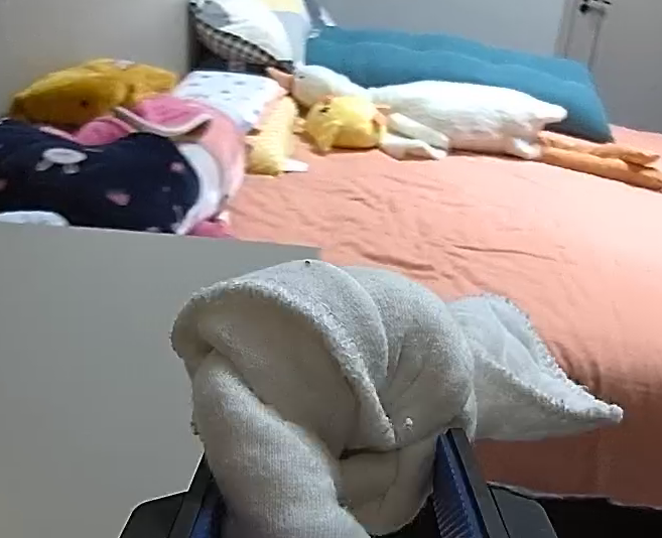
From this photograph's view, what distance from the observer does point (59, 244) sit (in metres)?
0.49

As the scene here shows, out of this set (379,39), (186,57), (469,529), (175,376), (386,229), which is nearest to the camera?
(469,529)

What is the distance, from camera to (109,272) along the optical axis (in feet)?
1.50

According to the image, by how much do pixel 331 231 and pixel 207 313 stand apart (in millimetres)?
1073

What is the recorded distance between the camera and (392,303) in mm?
114

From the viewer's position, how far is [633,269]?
1172 mm

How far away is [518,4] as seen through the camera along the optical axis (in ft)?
9.22

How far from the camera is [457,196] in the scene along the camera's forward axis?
1.38m

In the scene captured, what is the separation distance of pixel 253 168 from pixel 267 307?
130.9 centimetres

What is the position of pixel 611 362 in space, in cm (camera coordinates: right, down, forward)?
(45.8, 14.7, 93.6)

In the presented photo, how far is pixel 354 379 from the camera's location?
101mm

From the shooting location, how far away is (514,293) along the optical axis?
105.6 centimetres

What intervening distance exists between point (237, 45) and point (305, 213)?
0.86 m

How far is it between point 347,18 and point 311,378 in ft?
9.91

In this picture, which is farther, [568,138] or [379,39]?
[379,39]

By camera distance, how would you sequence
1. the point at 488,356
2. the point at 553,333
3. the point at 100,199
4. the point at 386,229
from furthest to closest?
the point at 386,229, the point at 553,333, the point at 100,199, the point at 488,356

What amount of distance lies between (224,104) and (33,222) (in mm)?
1014

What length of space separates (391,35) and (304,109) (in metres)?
0.58

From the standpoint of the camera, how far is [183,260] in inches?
18.97

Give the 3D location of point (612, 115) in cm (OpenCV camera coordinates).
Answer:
(150.9, -85.1, 305.4)

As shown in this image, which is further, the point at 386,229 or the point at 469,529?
the point at 386,229

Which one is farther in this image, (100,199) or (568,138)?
(568,138)

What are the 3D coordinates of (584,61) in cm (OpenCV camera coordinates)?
(130.8, -109.5, 292.5)
